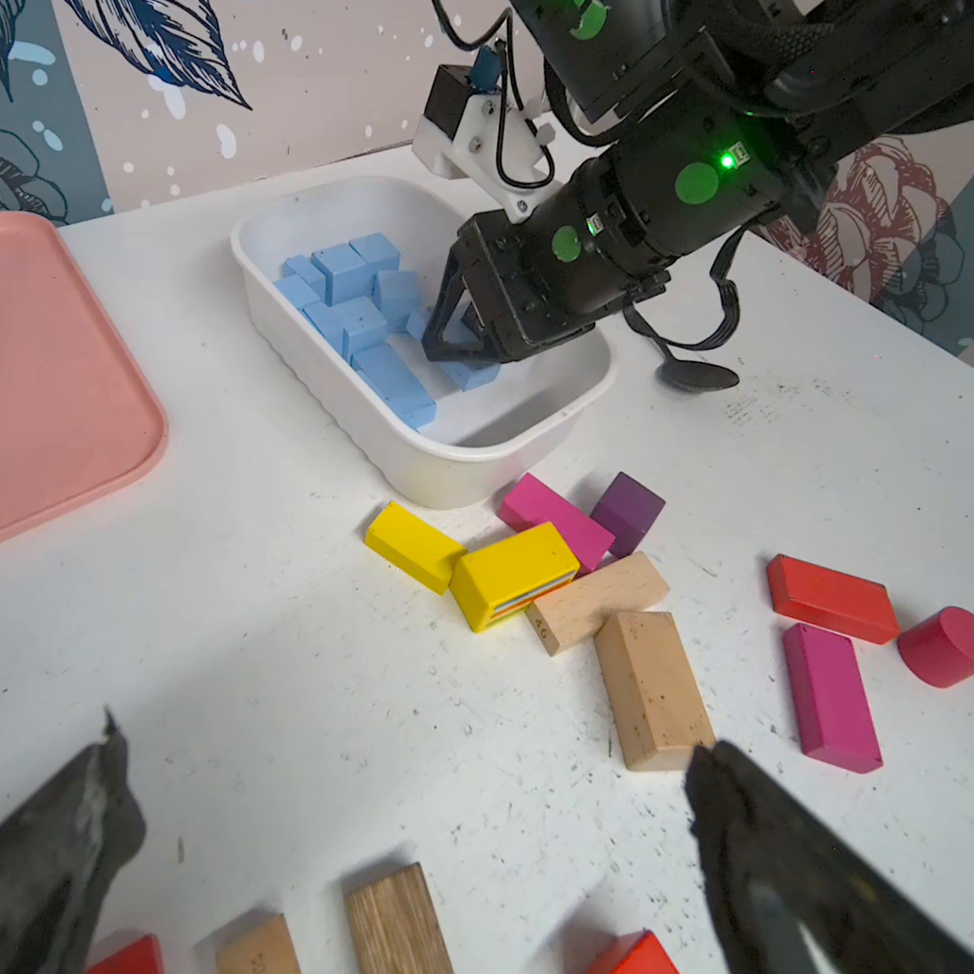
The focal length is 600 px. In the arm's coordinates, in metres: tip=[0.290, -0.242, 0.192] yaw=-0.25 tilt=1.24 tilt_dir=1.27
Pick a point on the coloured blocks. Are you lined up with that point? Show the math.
Coloured blocks: pixel (514, 572)
Spot straight below the gripper: (341, 927)
Gap right in the image ≈ 0.075 m
Gap up in the image ≈ 0.128 m
Image right, in the arm's axes = (cos(yaw), sin(yaw)) = (cos(-0.25), sin(-0.25)) = (0.969, -0.247)
Image up, in the arm's axes = (-sin(yaw), cos(yaw)) = (0.247, 0.969)
Move = gap right · image right + gap up · image up = 0.075 · (0.969, -0.247) + 0.128 · (0.247, 0.969) = (0.104, 0.106) m
Goal = tip + move = (0.290, -0.242) + (0.104, 0.106) = (0.394, -0.136) m
Length of the move = √(0.104² + 0.106²) = 0.148 m
Lined up (within 0.02 m)? 0.148 ≥ 0.02, so no
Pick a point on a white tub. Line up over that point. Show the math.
White tub: pixel (488, 451)
Spot straight below the gripper: (341, 927)
Gap right in the image ≈ 0.056 m
Gap up in the image ≈ 0.167 m
Image right, in the arm's axes = (cos(yaw), sin(yaw)) = (cos(-0.25), sin(-0.25)) = (0.969, -0.247)
Image up, in the arm's axes = (-sin(yaw), cos(yaw)) = (0.247, 0.969)
Move = gap right · image right + gap up · image up = 0.056 · (0.969, -0.247) + 0.167 · (0.247, 0.969) = (0.096, 0.148) m
Goal = tip + move = (0.290, -0.242) + (0.096, 0.148) = (0.386, -0.094) m
Length of the move = √(0.096² + 0.148²) = 0.176 m
Lined up already (within 0.02 m)? 0.176 ≥ 0.02, so no
